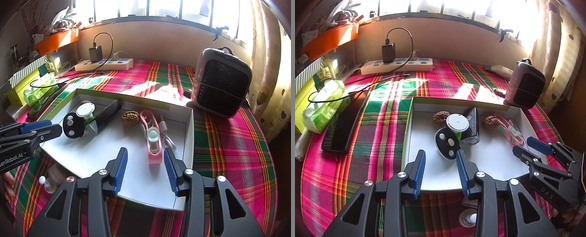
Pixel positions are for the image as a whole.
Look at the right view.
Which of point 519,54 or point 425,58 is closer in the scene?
point 425,58

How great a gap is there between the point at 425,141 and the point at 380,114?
0.104m

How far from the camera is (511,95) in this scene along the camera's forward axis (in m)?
0.263

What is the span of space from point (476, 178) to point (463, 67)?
44.8cm

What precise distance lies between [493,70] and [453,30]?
25.1 centimetres

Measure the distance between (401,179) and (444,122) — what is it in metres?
0.116

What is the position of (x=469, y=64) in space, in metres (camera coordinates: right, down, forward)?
(0.131, -0.246, 0.466)

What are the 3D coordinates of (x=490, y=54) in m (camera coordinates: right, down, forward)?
(0.249, -0.324, 0.469)

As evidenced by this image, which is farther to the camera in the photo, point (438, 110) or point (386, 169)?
point (438, 110)

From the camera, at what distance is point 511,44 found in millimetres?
420

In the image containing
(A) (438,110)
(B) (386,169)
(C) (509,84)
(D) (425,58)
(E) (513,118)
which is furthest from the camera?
(D) (425,58)

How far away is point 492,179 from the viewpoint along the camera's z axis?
0.067 m

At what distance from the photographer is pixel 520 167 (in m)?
0.154

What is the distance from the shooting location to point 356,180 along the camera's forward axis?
110 millimetres

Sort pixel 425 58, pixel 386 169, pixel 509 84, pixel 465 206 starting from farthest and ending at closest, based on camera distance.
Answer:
pixel 425 58 → pixel 509 84 → pixel 386 169 → pixel 465 206

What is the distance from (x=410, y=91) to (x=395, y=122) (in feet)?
0.323

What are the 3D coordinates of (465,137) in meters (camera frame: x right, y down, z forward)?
(0.037, 0.027, 0.167)

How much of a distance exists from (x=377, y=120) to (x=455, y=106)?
147mm

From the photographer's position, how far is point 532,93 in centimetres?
23.6

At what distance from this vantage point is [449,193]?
0.401 ft

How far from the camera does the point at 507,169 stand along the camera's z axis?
0.497ft

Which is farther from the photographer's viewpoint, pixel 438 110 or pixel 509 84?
pixel 509 84

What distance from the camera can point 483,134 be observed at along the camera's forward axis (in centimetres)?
19.6
